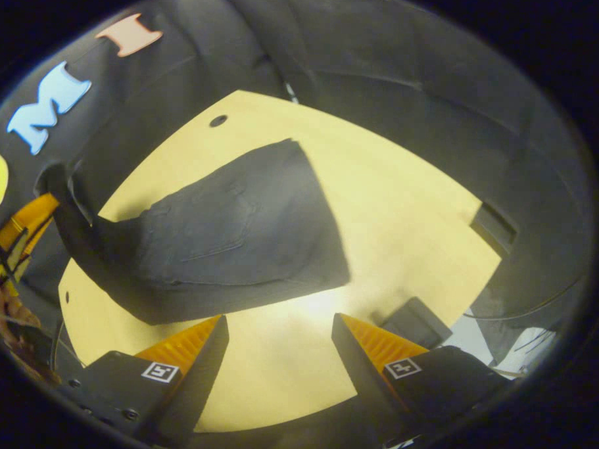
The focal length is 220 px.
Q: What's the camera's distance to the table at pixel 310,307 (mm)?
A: 227
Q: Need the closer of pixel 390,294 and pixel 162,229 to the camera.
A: pixel 390,294
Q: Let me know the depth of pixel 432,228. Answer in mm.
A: 243
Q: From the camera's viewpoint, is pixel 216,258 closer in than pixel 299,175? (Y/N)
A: Y.
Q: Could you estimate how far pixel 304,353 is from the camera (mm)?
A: 201
